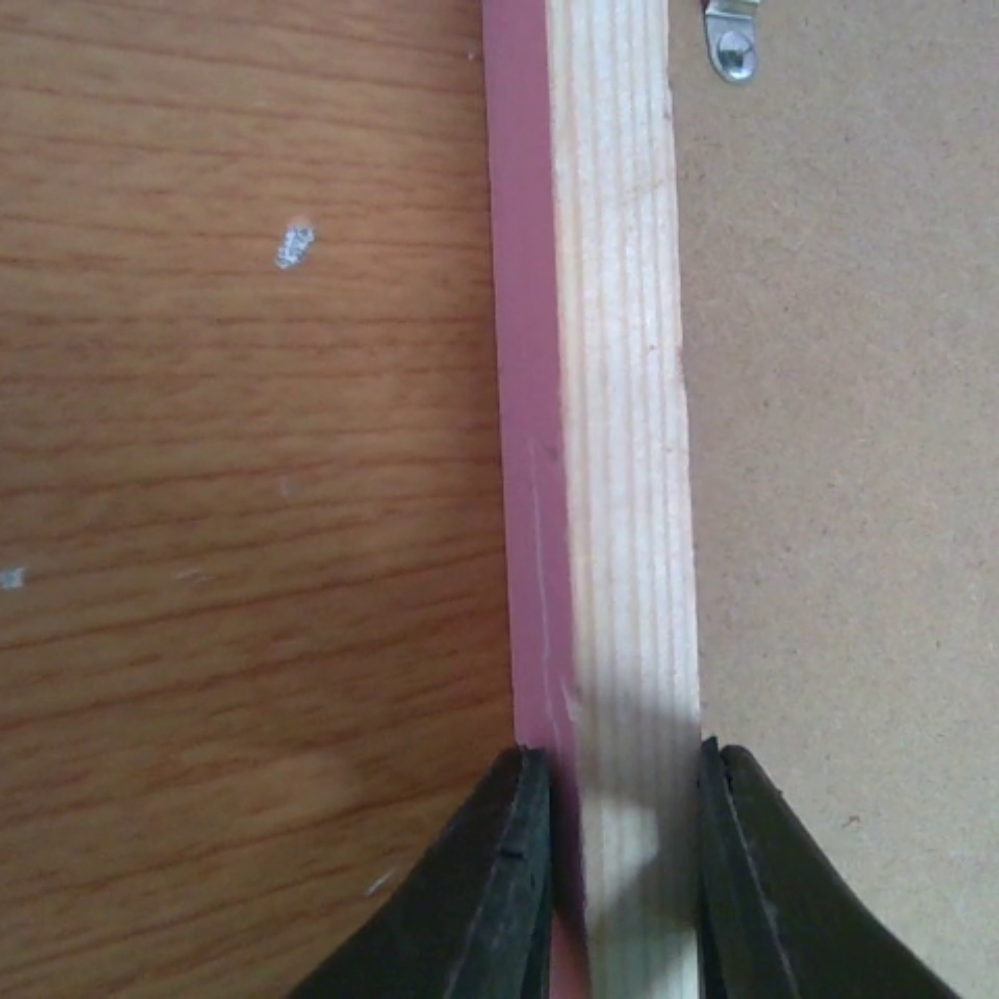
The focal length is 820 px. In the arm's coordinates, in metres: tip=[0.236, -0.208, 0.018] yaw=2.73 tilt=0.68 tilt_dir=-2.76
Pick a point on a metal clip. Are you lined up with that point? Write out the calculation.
Metal clip: pixel (737, 71)
Where the gripper would land, going straight down: (620, 800)
Gap right in the picture ≈ 0.024 m
Gap up in the picture ≈ 0.097 m
Picture right, in the arm's axes = (cos(yaw), sin(yaw)) = (cos(2.73), sin(2.73)) = (-0.916, 0.400)
Picture up, in the arm's axes = (-sin(yaw), cos(yaw)) = (-0.400, -0.916)
Move = gap right × picture right + gap up × picture up = 0.024 × (-0.916, 0.400) + 0.097 × (-0.400, -0.916) = (-0.061, -0.079) m
New position = tip + move = (0.236, -0.208) + (-0.061, -0.079) = (0.175, -0.287) m
Length of the move = √((-0.061)² + (-0.079)²) = 0.100 m
Lined up (within 0.02 m)? 0.100 ≥ 0.02, so no
